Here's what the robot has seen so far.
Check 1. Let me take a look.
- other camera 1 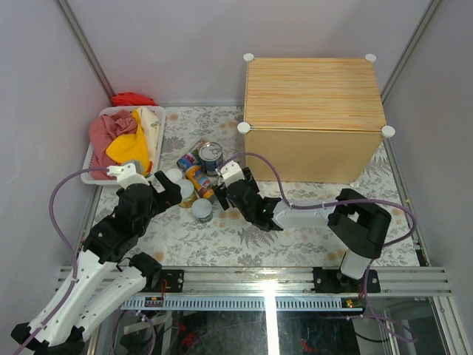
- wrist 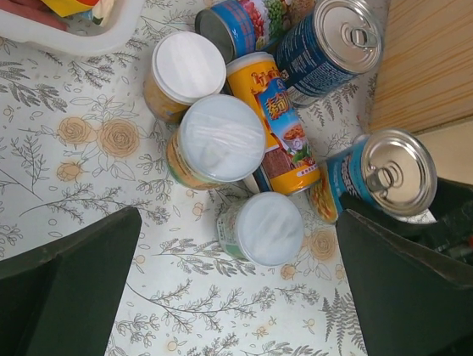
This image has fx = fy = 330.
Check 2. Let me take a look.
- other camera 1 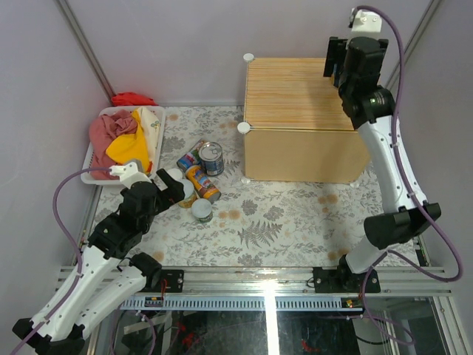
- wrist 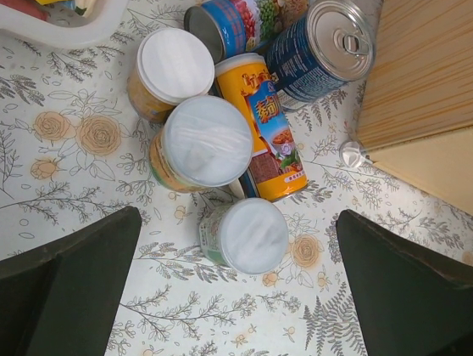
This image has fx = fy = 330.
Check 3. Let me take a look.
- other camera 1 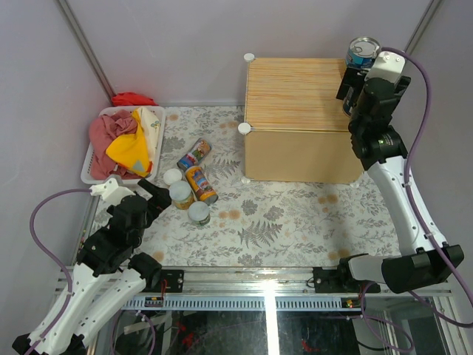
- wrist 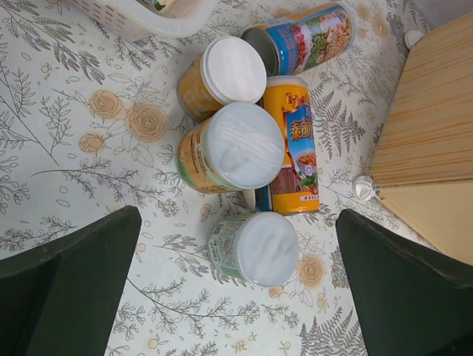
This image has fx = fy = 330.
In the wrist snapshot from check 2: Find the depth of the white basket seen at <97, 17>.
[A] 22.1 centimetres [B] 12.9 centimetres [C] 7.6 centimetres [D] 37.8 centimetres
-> [A] 22.1 centimetres
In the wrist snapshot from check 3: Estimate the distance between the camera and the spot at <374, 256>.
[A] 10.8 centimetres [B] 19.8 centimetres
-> [A] 10.8 centimetres
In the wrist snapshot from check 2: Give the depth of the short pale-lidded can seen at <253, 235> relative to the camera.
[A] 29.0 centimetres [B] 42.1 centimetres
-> [A] 29.0 centimetres
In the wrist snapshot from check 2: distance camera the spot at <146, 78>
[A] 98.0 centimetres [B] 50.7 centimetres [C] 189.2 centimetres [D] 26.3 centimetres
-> [D] 26.3 centimetres
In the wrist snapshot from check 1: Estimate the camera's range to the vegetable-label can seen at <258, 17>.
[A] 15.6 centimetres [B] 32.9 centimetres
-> [B] 32.9 centimetres
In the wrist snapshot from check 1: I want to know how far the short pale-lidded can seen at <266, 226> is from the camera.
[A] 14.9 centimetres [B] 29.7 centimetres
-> [B] 29.7 centimetres
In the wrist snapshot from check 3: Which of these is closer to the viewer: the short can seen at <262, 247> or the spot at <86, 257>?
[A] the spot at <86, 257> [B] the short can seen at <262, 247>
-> [A] the spot at <86, 257>
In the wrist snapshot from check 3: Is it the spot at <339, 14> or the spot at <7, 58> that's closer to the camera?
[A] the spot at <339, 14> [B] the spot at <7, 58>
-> [B] the spot at <7, 58>
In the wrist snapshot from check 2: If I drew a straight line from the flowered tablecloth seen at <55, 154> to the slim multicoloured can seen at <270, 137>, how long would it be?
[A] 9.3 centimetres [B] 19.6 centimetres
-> [B] 19.6 centimetres
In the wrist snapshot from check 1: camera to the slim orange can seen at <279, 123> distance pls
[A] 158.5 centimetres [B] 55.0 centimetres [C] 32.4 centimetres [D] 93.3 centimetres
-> [C] 32.4 centimetres
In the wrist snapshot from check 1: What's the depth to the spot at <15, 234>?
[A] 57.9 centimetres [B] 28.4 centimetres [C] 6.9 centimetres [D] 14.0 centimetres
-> [B] 28.4 centimetres
